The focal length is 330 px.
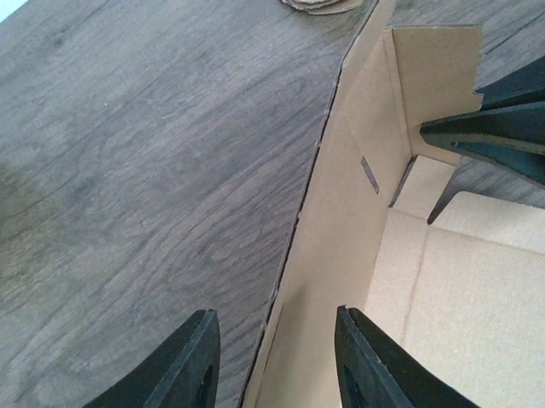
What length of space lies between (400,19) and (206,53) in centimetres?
17.8

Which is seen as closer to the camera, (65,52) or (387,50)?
(387,50)

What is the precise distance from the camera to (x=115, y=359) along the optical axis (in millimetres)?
272

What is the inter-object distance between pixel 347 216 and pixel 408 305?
0.10m

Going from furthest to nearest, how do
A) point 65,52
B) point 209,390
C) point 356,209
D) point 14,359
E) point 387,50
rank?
1. point 65,52
2. point 14,359
3. point 356,209
4. point 387,50
5. point 209,390

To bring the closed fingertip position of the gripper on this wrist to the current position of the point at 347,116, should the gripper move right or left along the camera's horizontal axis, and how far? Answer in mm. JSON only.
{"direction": "right", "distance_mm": 23}

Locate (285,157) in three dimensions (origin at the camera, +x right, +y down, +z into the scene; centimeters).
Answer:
(0.8, -4.1, 27.6)

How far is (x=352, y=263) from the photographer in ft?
0.57

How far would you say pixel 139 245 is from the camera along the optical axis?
291mm

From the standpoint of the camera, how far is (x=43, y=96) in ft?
1.20

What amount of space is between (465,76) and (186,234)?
0.23 meters

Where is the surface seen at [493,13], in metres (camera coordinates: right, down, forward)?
(0.171, -0.152, 0.259)

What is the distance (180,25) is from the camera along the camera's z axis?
33.8cm

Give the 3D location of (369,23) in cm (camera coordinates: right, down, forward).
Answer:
(2.9, -5.7, 10.2)

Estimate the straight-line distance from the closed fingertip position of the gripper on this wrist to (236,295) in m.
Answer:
0.17

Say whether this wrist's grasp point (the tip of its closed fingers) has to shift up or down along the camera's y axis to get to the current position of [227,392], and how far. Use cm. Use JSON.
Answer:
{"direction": "down", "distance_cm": 10.2}

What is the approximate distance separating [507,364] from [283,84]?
0.26 m

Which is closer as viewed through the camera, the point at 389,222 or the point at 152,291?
the point at 389,222

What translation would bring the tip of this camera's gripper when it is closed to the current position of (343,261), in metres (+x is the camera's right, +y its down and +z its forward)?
(0.031, -0.009, 0.061)

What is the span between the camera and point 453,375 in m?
0.20

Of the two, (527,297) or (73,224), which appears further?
(73,224)

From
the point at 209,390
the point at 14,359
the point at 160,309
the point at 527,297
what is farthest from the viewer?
the point at 14,359

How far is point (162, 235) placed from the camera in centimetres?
28.8

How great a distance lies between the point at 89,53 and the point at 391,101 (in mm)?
355

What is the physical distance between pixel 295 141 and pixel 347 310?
20.5cm

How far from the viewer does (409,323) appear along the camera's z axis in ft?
0.69

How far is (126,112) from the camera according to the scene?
1.080ft
